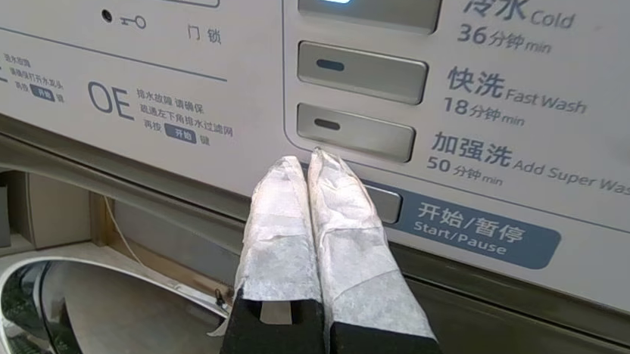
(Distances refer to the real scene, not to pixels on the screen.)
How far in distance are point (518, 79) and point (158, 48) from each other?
4.13 inches

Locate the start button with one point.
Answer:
[385,206]

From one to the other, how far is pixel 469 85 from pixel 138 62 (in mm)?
102

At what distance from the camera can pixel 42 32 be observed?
161 millimetres

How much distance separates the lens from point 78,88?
0.558 feet

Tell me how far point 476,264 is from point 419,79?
0.06 meters

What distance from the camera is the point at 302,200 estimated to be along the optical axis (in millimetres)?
129

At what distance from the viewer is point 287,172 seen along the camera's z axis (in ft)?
0.47

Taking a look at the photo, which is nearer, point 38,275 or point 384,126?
point 384,126

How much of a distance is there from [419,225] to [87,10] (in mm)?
128

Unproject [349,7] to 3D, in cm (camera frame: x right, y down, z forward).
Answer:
(0.9, -4.5, 13.2)

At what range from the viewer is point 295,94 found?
0.493 ft

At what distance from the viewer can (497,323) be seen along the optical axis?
16.0 centimetres

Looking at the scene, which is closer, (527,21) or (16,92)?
(527,21)

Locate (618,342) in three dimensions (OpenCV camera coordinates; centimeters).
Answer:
(8.7, 4.8, 14.6)

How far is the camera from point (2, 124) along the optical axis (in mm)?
203

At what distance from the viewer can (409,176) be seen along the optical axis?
15.5 cm

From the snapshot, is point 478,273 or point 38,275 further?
point 38,275
